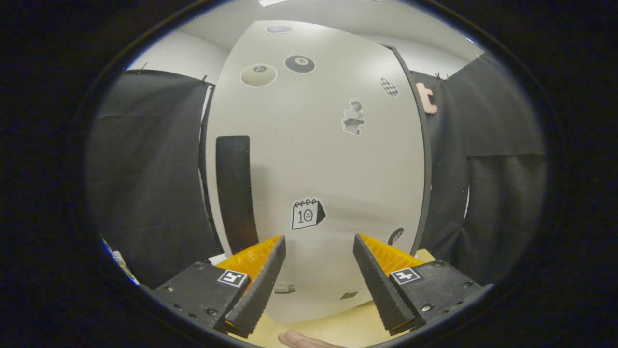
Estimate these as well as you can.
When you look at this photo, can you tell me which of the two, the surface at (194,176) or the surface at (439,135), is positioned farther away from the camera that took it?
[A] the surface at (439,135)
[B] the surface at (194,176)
[B]
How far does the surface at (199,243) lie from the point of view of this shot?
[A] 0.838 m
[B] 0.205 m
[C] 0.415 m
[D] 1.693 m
[A]
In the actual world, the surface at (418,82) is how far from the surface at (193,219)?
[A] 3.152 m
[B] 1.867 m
[B]
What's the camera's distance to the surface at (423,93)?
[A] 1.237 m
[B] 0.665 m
[B]
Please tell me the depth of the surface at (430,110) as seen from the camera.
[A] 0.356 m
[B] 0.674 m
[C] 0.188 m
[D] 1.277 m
[B]
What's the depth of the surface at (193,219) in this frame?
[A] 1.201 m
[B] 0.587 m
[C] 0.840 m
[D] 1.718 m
[C]
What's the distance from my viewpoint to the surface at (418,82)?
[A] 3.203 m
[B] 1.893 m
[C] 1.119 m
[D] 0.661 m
[D]
